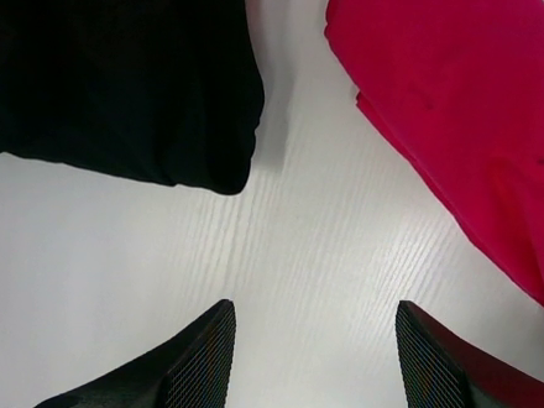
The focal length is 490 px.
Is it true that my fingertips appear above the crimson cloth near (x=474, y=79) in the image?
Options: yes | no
no

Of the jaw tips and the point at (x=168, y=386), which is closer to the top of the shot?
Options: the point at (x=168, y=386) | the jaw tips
the jaw tips

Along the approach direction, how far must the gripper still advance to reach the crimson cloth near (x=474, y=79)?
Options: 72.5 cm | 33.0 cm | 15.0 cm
15.0 cm

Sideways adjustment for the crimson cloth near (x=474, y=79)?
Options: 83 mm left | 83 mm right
83 mm right

